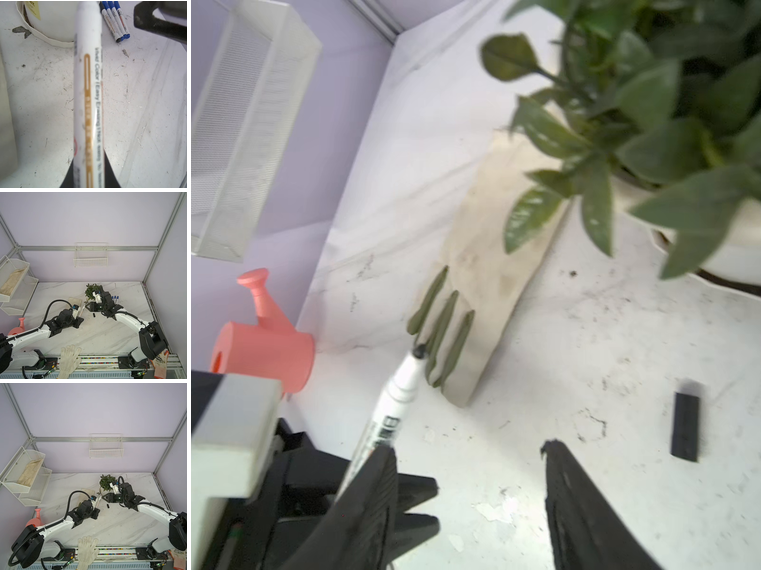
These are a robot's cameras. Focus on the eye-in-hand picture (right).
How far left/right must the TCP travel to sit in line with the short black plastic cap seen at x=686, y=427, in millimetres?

My estimate is 130 mm right.

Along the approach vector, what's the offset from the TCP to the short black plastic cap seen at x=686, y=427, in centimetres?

6.5 cm ahead.

